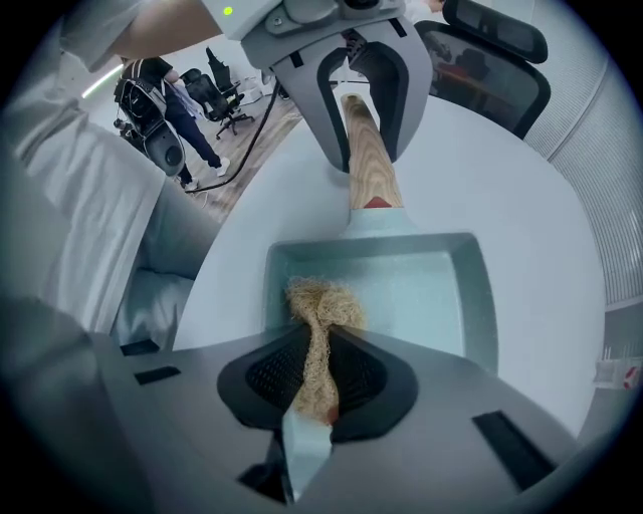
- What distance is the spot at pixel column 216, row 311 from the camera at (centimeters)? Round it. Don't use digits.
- Fourteen centimetres
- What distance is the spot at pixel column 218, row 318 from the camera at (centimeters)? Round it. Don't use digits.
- Thirteen centimetres
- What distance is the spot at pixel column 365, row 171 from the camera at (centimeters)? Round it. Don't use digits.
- Ten centimetres
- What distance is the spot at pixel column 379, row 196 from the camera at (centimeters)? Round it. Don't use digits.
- Ten centimetres
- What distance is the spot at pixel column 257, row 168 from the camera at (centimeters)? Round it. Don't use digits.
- One hundred sixteen centimetres
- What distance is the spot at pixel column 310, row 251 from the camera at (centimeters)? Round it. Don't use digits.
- Twelve centimetres
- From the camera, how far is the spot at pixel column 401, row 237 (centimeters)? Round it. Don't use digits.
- Ten centimetres
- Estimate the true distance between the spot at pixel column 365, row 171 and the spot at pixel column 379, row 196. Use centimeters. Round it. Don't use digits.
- Two centimetres
